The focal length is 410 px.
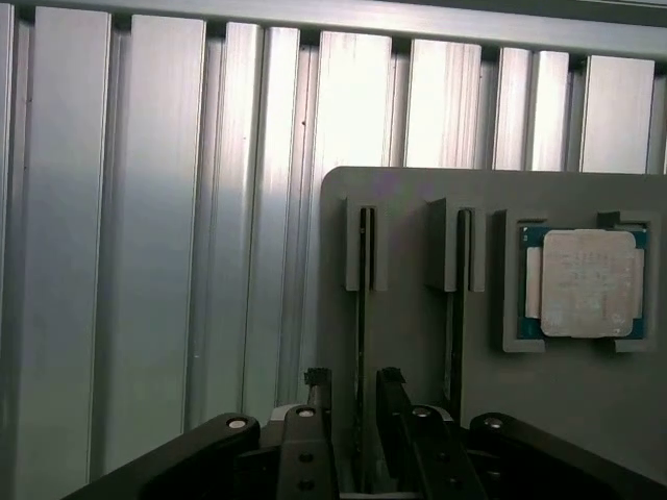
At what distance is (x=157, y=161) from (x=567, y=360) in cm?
19.6

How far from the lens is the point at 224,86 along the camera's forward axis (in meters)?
0.18

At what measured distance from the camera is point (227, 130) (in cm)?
17.6

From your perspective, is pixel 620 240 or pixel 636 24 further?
pixel 636 24

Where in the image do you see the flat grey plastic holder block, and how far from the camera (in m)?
[405,314], 0.173 m

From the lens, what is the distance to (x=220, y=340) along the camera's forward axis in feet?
0.58

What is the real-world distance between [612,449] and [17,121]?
294mm

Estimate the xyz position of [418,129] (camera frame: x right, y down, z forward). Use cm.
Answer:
(3.7, -5.5, 17.9)

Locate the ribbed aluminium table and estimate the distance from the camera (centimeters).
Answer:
(157,208), 17.5 centimeters

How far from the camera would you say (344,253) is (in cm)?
16.0

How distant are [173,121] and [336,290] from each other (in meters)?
0.10

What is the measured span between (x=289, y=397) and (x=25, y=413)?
11.3cm

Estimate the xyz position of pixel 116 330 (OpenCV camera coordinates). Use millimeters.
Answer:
(-93, 32, 174)

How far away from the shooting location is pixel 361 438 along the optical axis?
16.5 cm

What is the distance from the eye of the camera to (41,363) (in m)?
0.17

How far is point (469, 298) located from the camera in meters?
0.17

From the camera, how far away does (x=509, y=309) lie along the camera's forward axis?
16.4 cm

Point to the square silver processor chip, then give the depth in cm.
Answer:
(583, 282), 16.2 cm
